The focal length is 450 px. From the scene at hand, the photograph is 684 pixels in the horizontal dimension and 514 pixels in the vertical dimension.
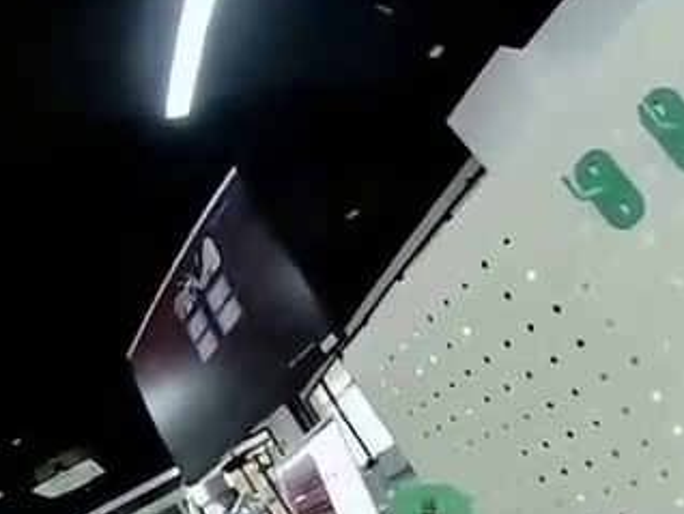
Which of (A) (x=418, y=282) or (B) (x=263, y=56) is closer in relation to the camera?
(A) (x=418, y=282)

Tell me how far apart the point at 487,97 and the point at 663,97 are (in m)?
3.029

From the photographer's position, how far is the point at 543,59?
255.2cm

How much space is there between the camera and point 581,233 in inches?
8.95

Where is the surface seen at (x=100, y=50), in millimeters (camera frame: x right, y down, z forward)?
(-1200, -1031, 1824)

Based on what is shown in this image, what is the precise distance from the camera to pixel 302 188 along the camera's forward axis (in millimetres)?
3338

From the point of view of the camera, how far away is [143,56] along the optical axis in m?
1.977

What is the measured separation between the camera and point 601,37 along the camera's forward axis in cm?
219.8

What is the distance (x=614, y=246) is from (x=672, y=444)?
0.415 ft

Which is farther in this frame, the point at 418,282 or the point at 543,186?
the point at 418,282

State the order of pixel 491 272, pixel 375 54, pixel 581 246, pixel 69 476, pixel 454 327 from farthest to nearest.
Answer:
pixel 69 476
pixel 375 54
pixel 454 327
pixel 491 272
pixel 581 246

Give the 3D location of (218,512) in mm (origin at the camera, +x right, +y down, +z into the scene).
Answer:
(-1561, 2872, 4566)

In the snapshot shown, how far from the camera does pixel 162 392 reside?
3.063 ft

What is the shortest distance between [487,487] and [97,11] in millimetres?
2286

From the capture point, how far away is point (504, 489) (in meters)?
0.330

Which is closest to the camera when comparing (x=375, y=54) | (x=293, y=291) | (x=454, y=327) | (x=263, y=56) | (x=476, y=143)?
(x=454, y=327)

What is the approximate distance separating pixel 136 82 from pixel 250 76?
0.691m

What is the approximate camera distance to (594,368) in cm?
23.8

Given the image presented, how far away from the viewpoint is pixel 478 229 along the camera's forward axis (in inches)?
11.34

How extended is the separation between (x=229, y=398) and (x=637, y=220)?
2.439 feet

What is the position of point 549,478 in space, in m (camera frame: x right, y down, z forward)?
(0.154, 0.165, 0.287)

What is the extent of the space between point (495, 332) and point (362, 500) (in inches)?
20.48

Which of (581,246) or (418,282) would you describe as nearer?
(581,246)
